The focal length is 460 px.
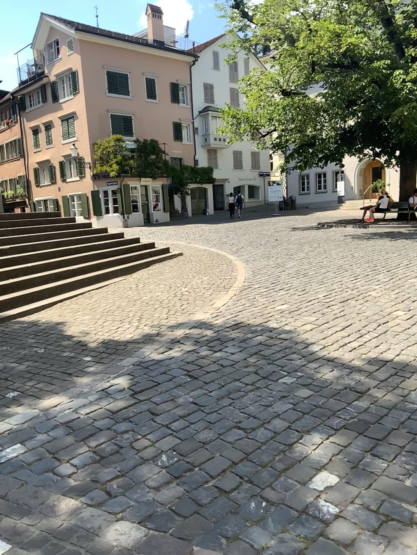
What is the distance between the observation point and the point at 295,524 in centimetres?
211

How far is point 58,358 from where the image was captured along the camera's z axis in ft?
14.9

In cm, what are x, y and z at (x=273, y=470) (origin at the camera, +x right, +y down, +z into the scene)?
(35, 106, 251)

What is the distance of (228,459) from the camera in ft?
8.66

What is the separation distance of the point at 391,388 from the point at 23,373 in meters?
3.12

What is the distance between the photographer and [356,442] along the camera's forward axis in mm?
2746

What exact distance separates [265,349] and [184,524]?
2397 mm

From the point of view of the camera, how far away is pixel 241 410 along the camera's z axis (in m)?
3.23

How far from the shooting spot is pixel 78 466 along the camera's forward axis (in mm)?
2646

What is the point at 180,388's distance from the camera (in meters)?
3.64

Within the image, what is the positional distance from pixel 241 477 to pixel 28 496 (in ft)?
3.63

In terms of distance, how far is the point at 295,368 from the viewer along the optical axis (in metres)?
3.89

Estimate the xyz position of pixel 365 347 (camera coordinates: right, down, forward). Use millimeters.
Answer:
(1427, 653, 4258)

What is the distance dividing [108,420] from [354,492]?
65.4 inches

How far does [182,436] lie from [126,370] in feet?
4.31

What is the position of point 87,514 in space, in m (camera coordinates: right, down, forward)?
(-0.59, 1.15, 2.24)

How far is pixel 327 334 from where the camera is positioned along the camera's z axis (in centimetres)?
469
